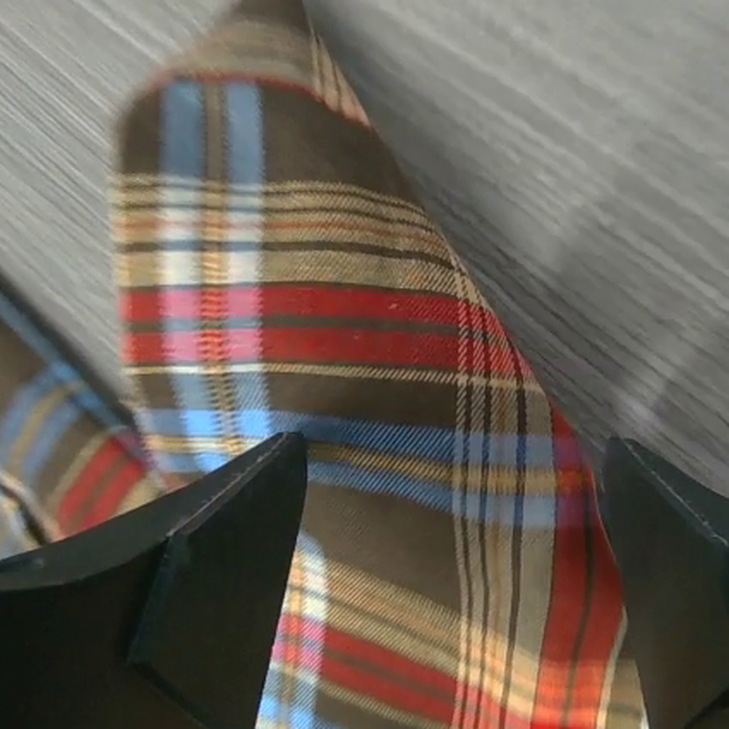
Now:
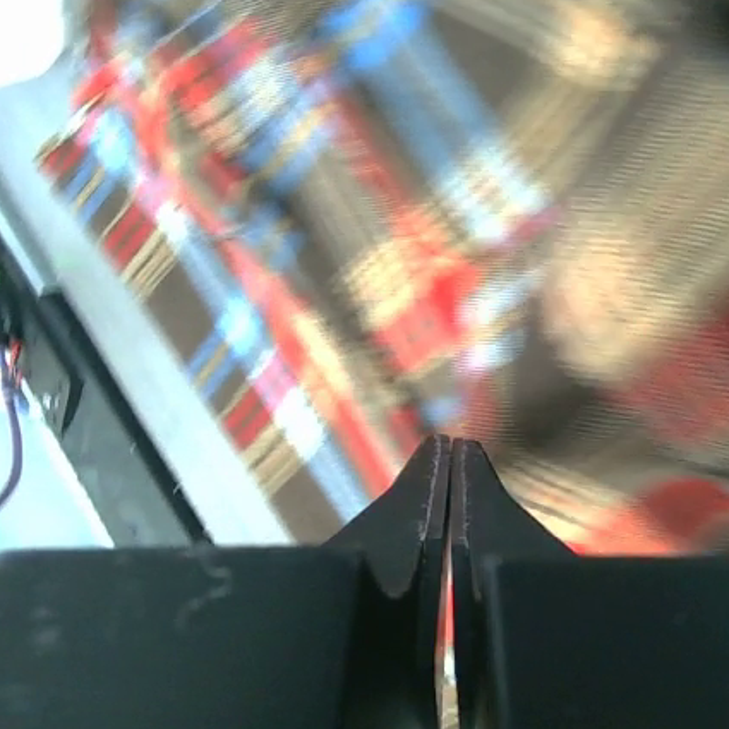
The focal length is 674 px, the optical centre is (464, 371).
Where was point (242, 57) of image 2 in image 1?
out of view
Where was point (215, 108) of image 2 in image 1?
out of view
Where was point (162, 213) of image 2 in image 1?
out of view
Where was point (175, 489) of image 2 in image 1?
out of view
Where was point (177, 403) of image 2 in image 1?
out of view
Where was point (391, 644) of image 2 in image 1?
on the gripper
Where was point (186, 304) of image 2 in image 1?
out of view
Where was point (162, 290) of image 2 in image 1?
out of view
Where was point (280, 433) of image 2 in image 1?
out of view
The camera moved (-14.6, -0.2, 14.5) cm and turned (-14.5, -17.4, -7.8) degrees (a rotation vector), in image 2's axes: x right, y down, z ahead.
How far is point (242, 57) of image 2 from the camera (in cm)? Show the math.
In image 1: out of view, so can't triangulate
Depth by eye ≈ 22.4 cm
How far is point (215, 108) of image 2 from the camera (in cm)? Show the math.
In image 1: out of view, so can't triangulate
Depth by eye ≈ 23.1 cm
